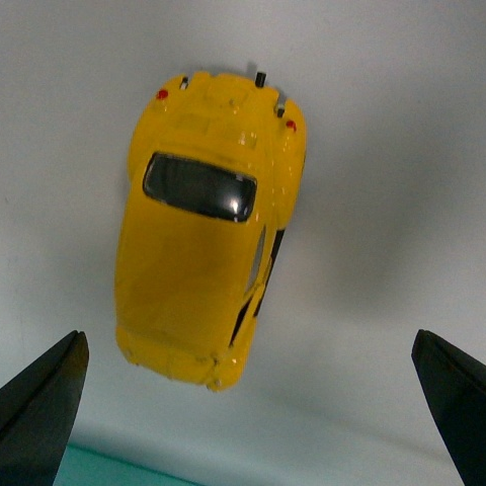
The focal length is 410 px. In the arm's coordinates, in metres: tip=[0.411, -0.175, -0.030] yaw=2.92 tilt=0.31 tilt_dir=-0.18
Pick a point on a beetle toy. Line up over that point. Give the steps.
Beetle toy: at (203, 233)
Where the gripper would land: (242, 333)
Error right in the picture: about -0.010 m
Error up in the picture: about 0.027 m
Picture right, in the arm's axes = (cos(yaw), sin(yaw)) = (cos(2.92), sin(2.92)) = (-0.976, 0.220)
Picture up, in the arm's axes = (-sin(yaw), cos(yaw)) = (-0.220, -0.976)
Move = error right * picture right + error up * picture up = -0.010 * (-0.976, 0.220) + 0.027 * (-0.220, -0.976) = (0.004, -0.029) m
Goal = tip + move = (0.411, -0.175) + (0.004, -0.029) = (0.415, -0.204) m
Distance to move = sqrt(0.004^2 + (-0.029)^2) = 0.029 m
Lined up to begin with (within 0.02 m)? 0.029 >= 0.02, so no
